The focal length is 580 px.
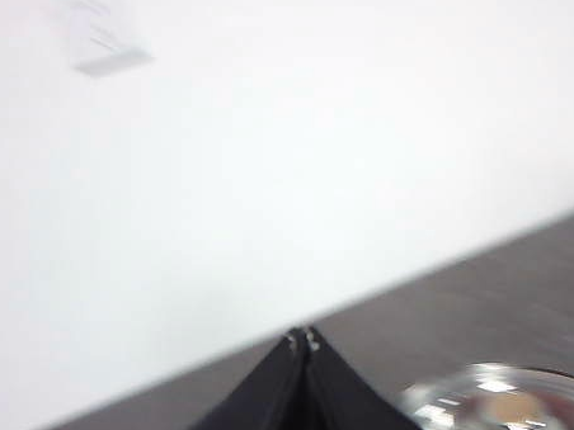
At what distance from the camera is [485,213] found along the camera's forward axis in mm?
1007

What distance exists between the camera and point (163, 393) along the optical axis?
86.9cm

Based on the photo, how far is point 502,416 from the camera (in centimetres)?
43.9

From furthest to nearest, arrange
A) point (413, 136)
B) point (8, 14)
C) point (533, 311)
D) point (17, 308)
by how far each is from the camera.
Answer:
point (413, 136) > point (533, 311) > point (17, 308) > point (8, 14)

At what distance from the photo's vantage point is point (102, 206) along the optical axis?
78.0cm

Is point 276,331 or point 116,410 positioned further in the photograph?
point 276,331

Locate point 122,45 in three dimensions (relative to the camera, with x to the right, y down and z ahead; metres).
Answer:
(-0.206, -0.213, 0.737)

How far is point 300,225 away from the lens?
89.2 cm

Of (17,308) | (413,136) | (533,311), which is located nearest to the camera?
(17,308)

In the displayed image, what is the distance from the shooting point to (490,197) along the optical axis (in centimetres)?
99.9

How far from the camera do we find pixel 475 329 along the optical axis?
82.5 centimetres

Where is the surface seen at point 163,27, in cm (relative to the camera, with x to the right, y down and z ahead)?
(-15.7, -23.9, 74.6)

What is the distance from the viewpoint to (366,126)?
878mm

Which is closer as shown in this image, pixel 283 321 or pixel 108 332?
pixel 108 332

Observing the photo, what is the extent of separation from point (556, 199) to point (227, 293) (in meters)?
0.628

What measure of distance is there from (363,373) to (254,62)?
1.494 ft

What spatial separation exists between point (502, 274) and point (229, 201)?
461 mm

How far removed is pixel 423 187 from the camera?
945 mm

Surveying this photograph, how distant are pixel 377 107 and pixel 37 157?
47.9 cm

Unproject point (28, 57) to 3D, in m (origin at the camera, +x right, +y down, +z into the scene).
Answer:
(-0.307, -0.187, 0.705)

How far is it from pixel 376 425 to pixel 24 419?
88.3 centimetres

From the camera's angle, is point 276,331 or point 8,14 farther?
point 276,331

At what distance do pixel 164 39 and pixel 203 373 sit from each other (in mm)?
489
